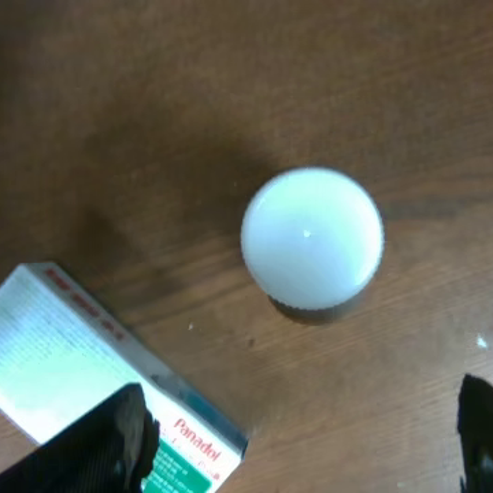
Need the left-right offset of the white cardboard box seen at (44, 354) wrt the fingertips. Roughly is fine.
Answer:
Best guess: 0.10 m to the left.
How far are you from the white cap? Measure from the fingertips. Roughly is fine.
Answer:
0.04 m in a straight line.
How far is the white cardboard box in front of your fingers, counting only the gripper's forward direction? Roughly is fine.
Answer:
0.07 m or so.
